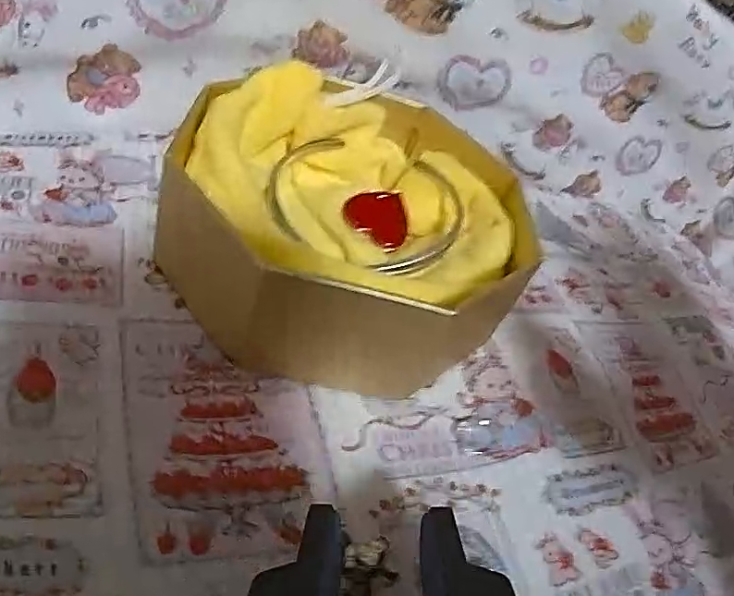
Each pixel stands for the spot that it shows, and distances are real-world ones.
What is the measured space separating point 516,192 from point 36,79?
0.612 feet

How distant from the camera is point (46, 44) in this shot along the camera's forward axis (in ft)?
0.558

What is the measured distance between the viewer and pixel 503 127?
268mm

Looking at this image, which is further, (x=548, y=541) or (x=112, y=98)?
(x=112, y=98)

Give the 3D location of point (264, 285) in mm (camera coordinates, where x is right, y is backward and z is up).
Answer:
(-24, -134, 3)

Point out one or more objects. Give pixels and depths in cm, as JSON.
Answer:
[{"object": "printed cloth", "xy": [6, 405], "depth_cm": 12.0}, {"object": "small brooch-like charm", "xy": [367, 585], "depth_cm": 12.6}]

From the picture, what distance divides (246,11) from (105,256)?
0.341 feet

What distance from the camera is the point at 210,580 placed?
0.371ft

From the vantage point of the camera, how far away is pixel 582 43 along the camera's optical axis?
239 millimetres

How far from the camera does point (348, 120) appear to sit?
20.9 centimetres

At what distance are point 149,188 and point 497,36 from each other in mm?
157

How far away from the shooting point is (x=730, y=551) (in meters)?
0.170

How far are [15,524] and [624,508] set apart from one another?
0.592 feet

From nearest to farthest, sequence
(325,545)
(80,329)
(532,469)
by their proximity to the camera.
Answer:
(325,545) < (80,329) < (532,469)

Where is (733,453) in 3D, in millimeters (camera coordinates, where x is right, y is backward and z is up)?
(166, -210, -65)

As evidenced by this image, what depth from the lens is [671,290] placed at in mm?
276

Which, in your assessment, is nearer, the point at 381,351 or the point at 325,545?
the point at 325,545

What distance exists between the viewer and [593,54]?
0.245m
